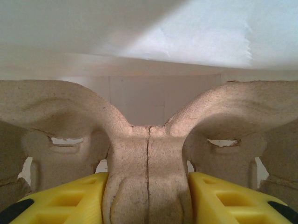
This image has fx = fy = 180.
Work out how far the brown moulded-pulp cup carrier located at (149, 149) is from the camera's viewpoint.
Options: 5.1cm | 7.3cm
7.3cm

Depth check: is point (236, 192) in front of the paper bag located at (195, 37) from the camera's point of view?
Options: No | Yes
Yes

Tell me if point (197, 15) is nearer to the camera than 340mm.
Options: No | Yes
Yes

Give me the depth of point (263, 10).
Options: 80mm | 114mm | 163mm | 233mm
233mm

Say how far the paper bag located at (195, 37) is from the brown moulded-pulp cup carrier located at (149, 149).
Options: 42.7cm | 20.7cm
20.7cm

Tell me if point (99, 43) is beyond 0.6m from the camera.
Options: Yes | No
No

